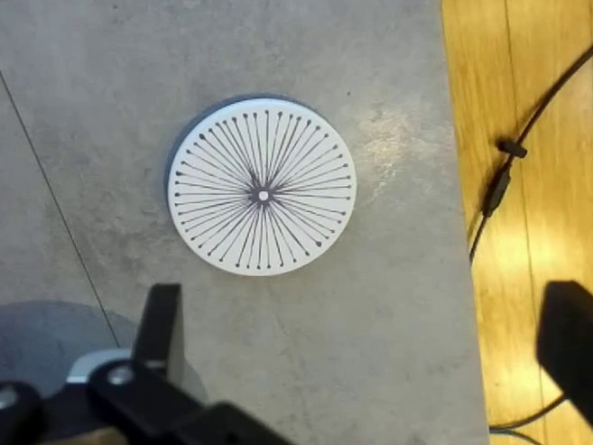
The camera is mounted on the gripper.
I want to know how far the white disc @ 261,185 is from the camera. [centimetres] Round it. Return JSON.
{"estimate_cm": 37}
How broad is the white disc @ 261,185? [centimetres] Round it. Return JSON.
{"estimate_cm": 10}
